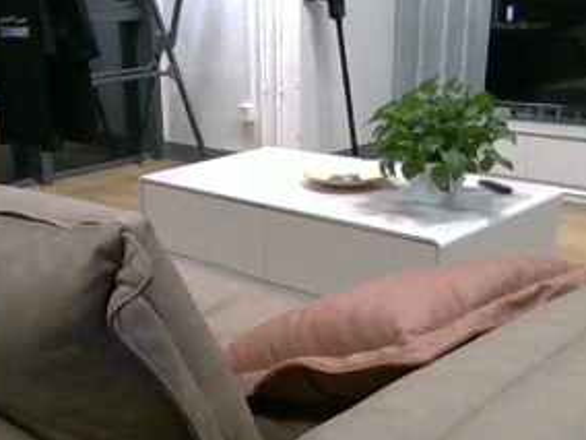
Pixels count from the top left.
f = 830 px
Looking at this photo, what's the depth of the brown cushion @ x=25, y=315? Give it in inches. Just the number. Answer: 23.9
Is the point at x=170, y=410 in front of the point at x=446, y=395, as seen from the camera? Yes or no? Answer: yes
is the camera less than 68in away from the point at x=512, y=273
Yes or no? Answer: yes
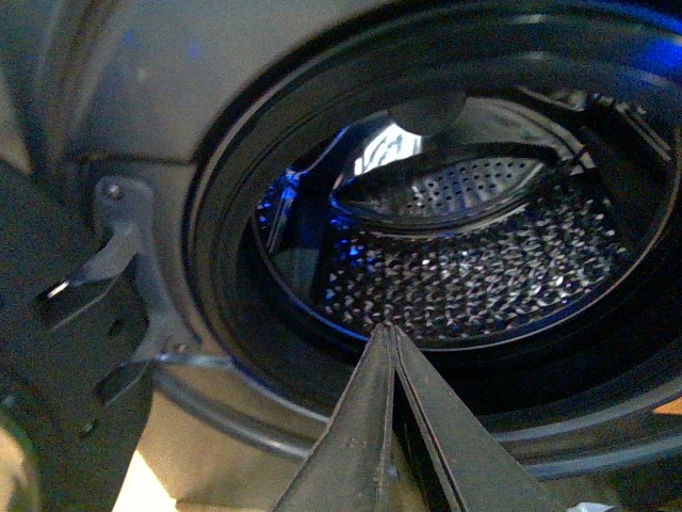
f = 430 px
Looking at this photo, what's the depth of the point at x=619, y=352? Give it in inches. Just the number. Answer: 14.2
Is the point at x=288, y=27 in front of the grey door hinge bracket @ x=122, y=239, as seen from the camera? Yes or no? Answer: yes
is the camera less than 46in away from the point at x=514, y=146
Yes or no? Answer: yes
